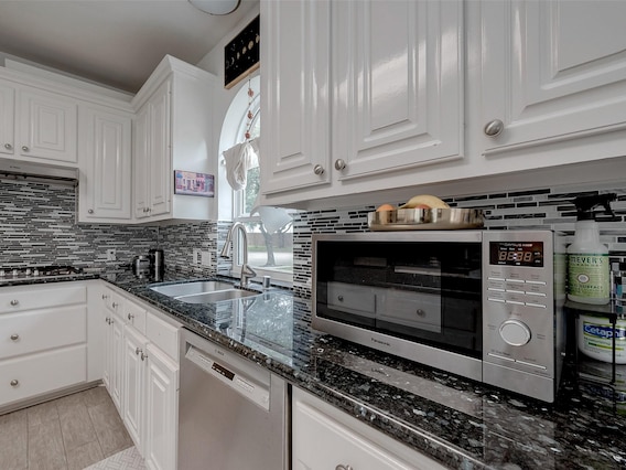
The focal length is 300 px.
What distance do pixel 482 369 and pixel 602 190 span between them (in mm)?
571

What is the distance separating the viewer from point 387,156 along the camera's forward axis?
2.69 ft

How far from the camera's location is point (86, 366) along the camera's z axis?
83.7 inches

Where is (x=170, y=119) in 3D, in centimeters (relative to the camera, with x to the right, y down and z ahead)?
(-97, -78, 197)

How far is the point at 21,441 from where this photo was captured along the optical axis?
1.60 meters

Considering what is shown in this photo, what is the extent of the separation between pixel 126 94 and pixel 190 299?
219 cm

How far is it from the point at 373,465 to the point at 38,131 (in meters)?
2.90

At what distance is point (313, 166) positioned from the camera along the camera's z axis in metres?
1.01

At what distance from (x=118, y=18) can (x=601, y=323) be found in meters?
2.76

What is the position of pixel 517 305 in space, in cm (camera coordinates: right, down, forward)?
(36, 12, 54)

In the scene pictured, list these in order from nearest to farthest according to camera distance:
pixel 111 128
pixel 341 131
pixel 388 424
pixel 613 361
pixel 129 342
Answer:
pixel 388 424
pixel 613 361
pixel 341 131
pixel 129 342
pixel 111 128

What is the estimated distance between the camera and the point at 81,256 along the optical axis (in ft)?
8.32

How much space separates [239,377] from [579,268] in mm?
894

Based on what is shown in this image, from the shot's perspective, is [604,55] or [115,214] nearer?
[604,55]

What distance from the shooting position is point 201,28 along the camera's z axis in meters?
2.02

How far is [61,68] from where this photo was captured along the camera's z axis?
96.1 inches

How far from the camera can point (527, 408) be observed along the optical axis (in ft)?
1.72

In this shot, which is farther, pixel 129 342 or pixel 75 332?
pixel 75 332

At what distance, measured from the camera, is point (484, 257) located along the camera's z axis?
0.58 meters

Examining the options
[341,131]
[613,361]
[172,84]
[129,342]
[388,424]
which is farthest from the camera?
[172,84]

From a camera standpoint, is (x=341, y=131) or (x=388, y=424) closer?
(x=388, y=424)

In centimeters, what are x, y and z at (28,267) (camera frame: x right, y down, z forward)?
(-228, 26, 227)

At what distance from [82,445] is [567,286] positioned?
7.61 ft
